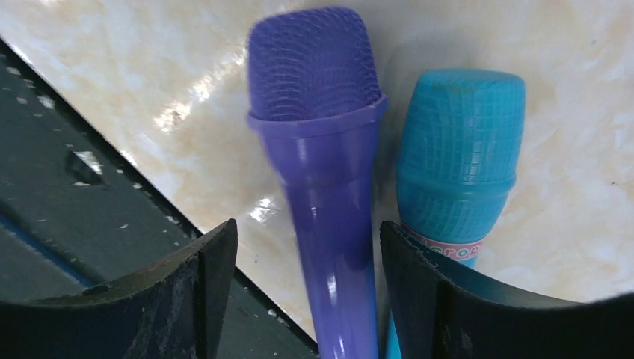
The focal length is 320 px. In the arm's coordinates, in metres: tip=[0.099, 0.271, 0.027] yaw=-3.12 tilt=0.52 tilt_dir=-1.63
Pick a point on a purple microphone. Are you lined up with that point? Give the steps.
Purple microphone: at (318, 99)
Going straight down, the gripper lands at: (308, 226)
Gap right in the image: about 0.002 m
Gap up in the image: about 0.060 m
Image right, in the arm's axes = (cos(yaw), sin(yaw)) = (cos(-3.12), sin(-3.12)) = (-1.000, -0.022)
Image up, in the arm's axes = (-sin(yaw), cos(yaw)) = (0.022, -1.000)
Move = gap right * image right + gap up * image up = 0.002 * (-1.000, -0.022) + 0.060 * (0.022, -1.000) = (-0.001, -0.060) m
New position = tip + move = (0.099, 0.271) + (-0.001, -0.060) = (0.098, 0.211) m
Distance to move = sqrt((-0.001)^2 + (-0.060)^2) = 0.060 m
Lined up (within 0.02 m)? 0.060 >= 0.02, so no
